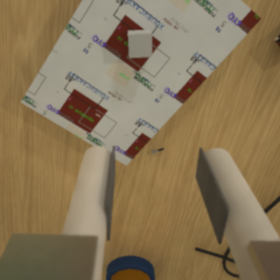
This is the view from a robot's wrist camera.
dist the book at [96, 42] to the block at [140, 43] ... 49 mm
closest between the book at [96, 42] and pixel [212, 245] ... the book at [96, 42]
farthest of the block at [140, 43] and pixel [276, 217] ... pixel [276, 217]
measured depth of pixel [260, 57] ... 316 mm
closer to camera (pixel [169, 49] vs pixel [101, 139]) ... pixel [169, 49]
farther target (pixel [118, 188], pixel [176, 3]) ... pixel [118, 188]
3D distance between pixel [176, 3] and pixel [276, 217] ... 380 mm
